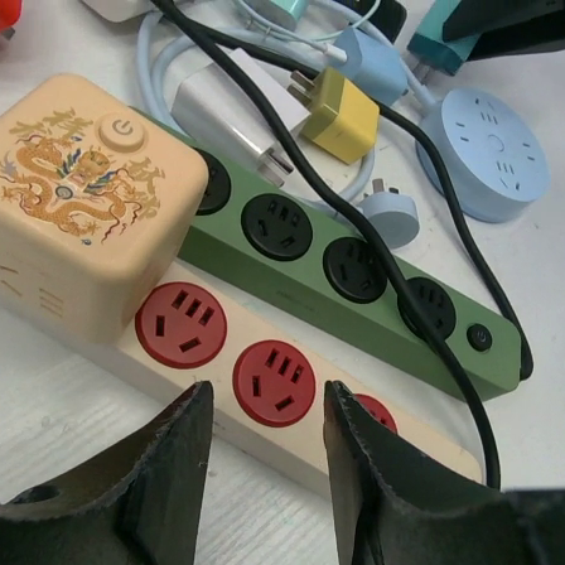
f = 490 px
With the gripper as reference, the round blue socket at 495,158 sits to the right.
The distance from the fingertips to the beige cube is 76 millimeters.
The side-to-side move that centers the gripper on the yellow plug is 37 millimeters to the right.
